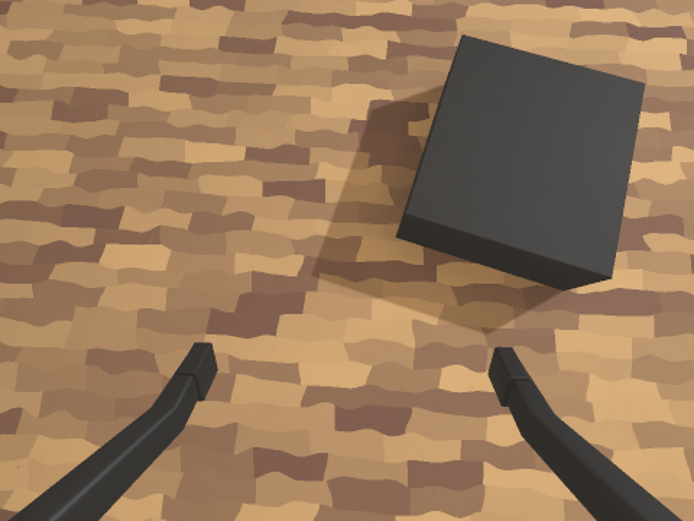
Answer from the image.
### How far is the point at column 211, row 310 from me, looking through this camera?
12.4 inches, roughly.

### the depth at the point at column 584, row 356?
Somewhere near 11.9 inches.

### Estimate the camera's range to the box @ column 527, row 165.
That's 10.9 inches.

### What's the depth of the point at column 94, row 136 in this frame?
I'd estimate 14.0 inches.

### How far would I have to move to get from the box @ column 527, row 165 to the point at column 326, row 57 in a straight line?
Looks like 9.2 inches.

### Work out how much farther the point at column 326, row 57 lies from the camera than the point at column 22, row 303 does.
Approximately 2.2 inches.

